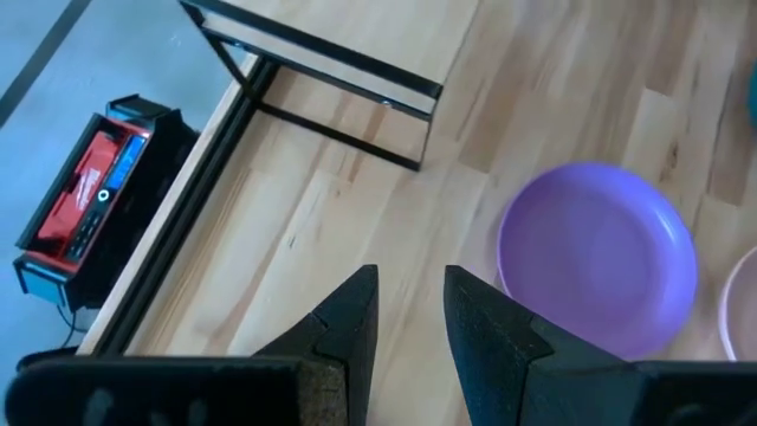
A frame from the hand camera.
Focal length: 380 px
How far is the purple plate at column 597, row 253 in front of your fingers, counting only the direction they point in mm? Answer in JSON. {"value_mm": 269}
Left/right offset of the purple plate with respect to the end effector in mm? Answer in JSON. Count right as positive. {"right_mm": 218}
